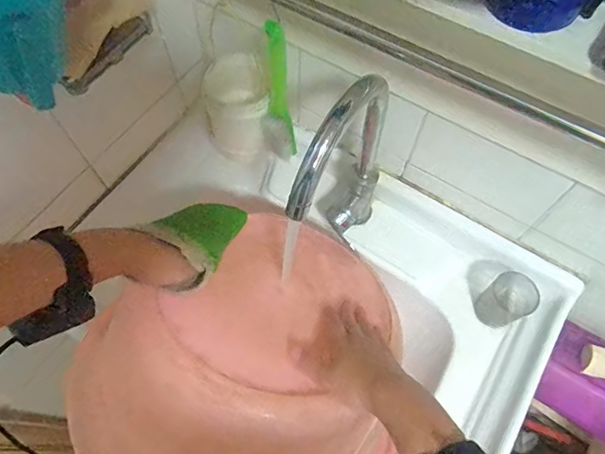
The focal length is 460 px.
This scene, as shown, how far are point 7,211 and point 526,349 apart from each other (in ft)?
2.438

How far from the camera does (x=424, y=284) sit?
0.769m

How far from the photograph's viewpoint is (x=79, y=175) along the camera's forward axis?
67.4 cm

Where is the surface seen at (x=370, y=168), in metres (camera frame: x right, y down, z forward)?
(0.096, -0.083, 0.641)

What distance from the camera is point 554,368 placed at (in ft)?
2.445

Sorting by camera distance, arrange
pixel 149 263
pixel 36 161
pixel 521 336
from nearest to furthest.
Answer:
1. pixel 149 263
2. pixel 36 161
3. pixel 521 336

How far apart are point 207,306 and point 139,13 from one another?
330mm

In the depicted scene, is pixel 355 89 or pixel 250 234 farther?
pixel 250 234

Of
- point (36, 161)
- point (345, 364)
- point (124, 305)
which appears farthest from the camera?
point (36, 161)

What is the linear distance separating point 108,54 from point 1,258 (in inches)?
10.03

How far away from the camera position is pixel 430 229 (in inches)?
30.51

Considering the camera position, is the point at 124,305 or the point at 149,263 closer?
the point at 149,263

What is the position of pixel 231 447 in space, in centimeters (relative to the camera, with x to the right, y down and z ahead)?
(-7.2, 22.4, 46.4)

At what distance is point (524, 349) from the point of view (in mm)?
656

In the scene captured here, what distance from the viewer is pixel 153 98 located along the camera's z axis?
719mm

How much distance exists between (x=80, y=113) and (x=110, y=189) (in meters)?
0.153

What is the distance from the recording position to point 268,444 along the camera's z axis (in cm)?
46.7

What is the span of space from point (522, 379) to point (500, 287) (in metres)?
0.138

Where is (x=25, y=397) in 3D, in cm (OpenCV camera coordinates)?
(-48.4, 29.7, 80.0)

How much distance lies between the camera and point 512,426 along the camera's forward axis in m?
0.604

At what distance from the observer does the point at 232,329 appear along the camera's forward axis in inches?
19.09

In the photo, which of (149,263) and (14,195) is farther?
(14,195)

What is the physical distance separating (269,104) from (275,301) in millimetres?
272
